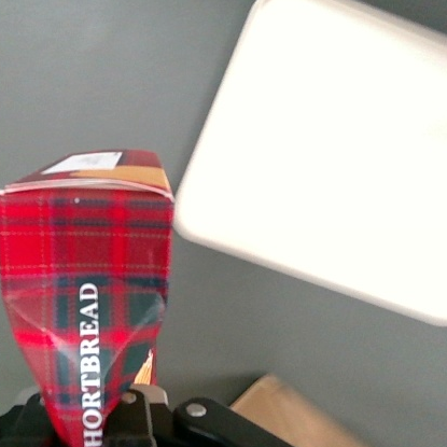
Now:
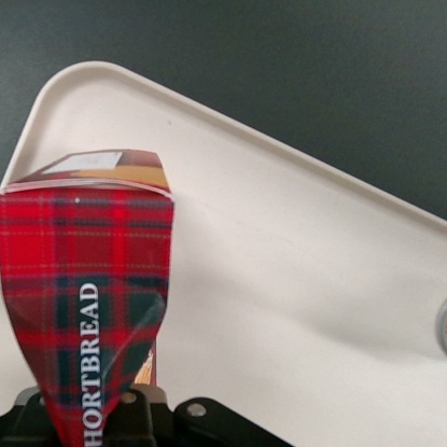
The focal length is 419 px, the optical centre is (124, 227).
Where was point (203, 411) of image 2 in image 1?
on the gripper
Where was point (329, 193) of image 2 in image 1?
[420, 55]
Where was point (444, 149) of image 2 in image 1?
out of view
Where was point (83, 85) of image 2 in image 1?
out of view
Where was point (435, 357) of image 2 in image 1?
out of view
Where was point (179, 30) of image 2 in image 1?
out of view
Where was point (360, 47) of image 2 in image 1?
out of view
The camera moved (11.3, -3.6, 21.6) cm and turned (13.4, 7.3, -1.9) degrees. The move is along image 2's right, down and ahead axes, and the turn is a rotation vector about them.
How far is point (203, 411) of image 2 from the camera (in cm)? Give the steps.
Same point in image 1: it moves with the camera, so can't triangulate
Depth by eye ~ 10.6 cm
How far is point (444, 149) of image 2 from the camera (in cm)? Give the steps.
Same point in image 1: out of view, so can't triangulate
Depth by eye ~ 25.2 cm
